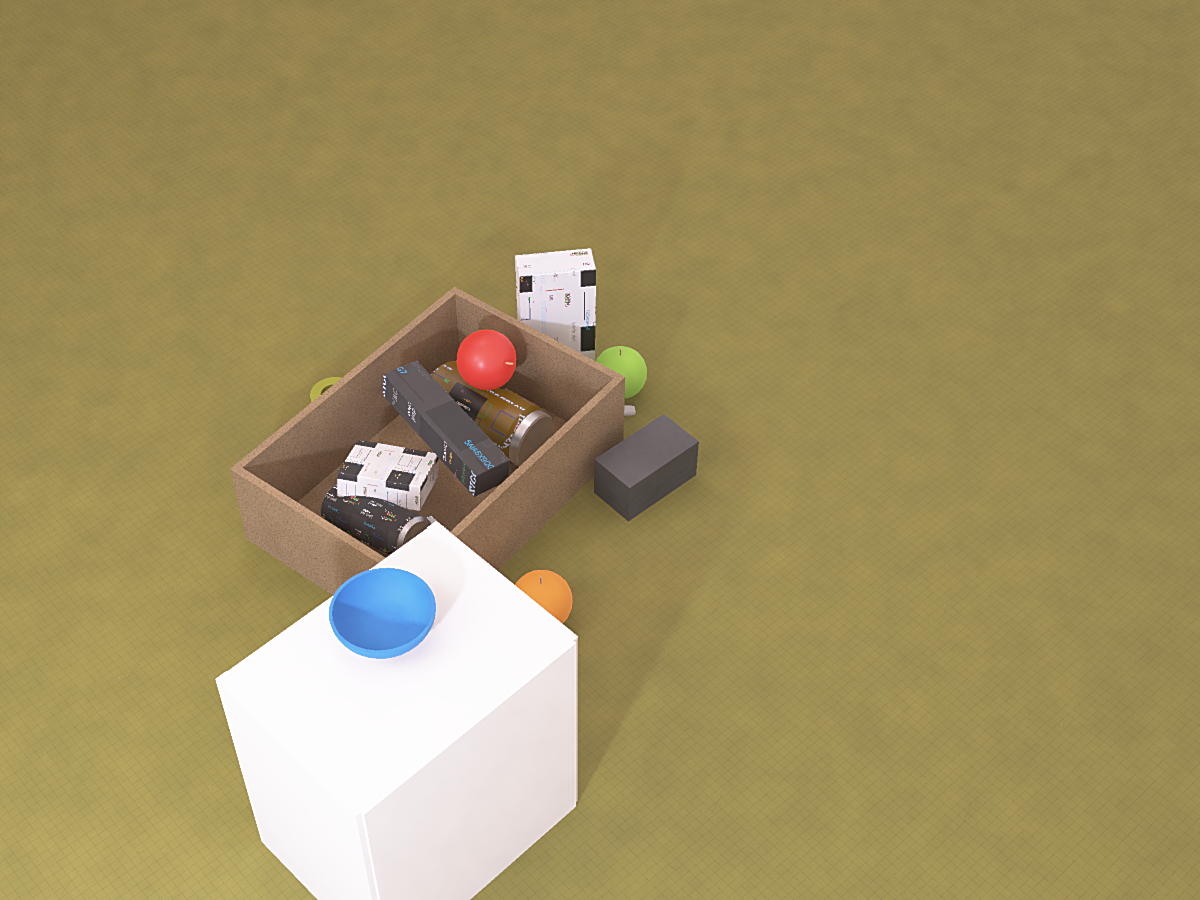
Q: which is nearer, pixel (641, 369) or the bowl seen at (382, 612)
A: the bowl seen at (382, 612)
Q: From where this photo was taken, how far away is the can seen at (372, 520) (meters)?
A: 1.76 metres
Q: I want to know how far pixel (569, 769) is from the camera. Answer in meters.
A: 1.56 metres
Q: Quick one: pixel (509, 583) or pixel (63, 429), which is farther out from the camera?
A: pixel (63, 429)
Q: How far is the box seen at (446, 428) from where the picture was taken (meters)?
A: 1.81 metres
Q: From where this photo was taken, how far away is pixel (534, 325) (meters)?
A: 1.96 metres
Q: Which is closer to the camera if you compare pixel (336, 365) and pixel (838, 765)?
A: pixel (838, 765)
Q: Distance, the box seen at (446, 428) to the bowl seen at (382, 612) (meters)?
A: 0.41 metres
